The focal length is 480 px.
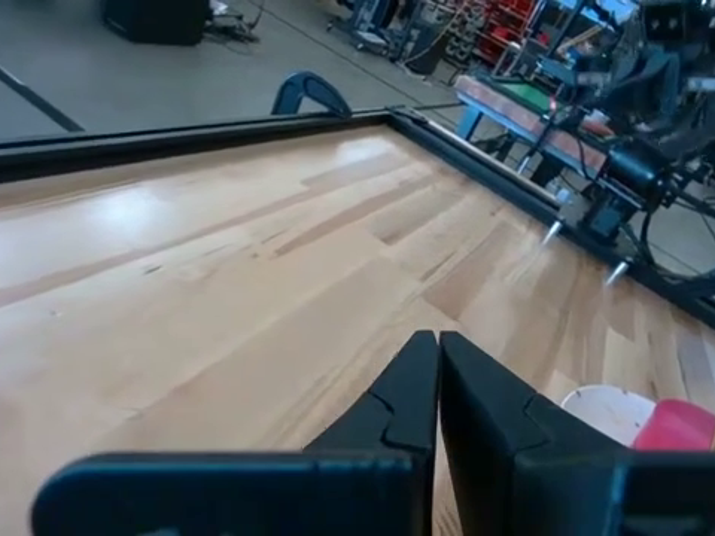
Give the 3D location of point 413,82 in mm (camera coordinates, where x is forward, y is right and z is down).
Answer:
(4868, 575, -1880)

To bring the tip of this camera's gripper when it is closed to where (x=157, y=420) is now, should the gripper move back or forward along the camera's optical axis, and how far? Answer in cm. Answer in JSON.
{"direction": "forward", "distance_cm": 12.6}

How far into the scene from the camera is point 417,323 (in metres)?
0.377

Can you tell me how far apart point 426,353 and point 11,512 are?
0.183 m

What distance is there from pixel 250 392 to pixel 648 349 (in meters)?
0.449

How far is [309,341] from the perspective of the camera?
1.036ft

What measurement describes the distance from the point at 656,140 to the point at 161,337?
55.6 cm

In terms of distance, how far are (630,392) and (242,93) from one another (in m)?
3.417

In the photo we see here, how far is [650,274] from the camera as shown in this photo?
66.2 centimetres

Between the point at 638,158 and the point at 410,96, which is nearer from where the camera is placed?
the point at 638,158

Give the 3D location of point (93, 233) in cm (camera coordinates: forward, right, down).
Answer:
(32.1, -16.7, -2.2)

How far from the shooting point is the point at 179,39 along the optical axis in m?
3.596

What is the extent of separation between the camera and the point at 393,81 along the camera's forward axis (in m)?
4.835

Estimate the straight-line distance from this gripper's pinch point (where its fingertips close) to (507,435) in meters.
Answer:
0.047

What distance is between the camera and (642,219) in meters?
0.674

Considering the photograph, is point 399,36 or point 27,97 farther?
point 399,36

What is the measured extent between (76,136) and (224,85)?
3.270 m

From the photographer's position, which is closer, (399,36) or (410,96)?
(410,96)

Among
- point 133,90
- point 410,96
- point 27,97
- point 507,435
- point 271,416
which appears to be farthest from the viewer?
point 410,96

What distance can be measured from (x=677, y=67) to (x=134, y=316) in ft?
1.826

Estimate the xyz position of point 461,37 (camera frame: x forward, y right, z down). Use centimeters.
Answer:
(462.0, 101.3, -224.0)

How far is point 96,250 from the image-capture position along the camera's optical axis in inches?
12.15

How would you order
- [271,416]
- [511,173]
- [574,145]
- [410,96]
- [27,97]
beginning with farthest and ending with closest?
[410,96] > [27,97] > [574,145] > [511,173] > [271,416]

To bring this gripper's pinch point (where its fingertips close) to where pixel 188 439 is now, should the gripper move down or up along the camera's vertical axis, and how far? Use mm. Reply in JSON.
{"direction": "down", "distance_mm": 60}

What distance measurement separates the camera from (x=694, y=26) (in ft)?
1.502

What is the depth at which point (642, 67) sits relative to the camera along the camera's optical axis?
1.632ft

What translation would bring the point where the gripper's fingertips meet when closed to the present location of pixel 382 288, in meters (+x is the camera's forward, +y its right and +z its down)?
(0.291, 0.001, -0.003)
